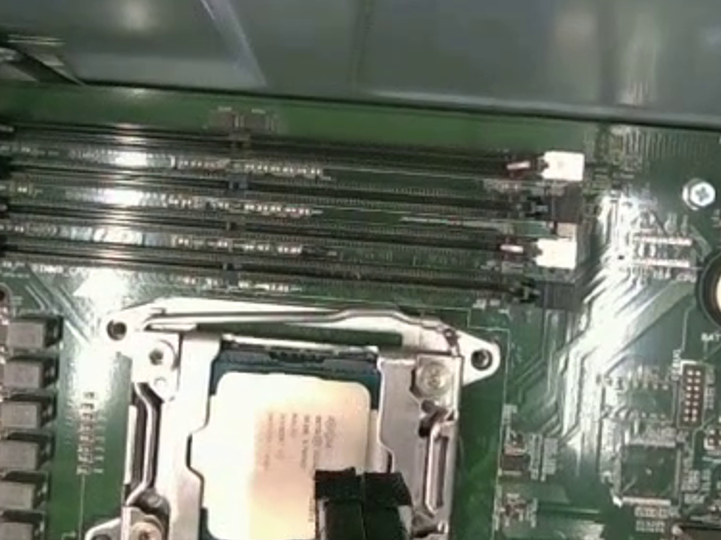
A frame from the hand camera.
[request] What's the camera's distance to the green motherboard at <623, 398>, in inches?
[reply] 8.0 in.
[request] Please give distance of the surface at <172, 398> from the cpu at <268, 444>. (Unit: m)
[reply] 0.027 m.
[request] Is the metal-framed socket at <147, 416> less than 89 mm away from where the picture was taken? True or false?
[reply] False.
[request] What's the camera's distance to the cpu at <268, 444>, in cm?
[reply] 19.4 cm.
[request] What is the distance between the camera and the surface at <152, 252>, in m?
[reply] 0.196 m.
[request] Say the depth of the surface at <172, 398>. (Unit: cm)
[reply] 19.5 cm.
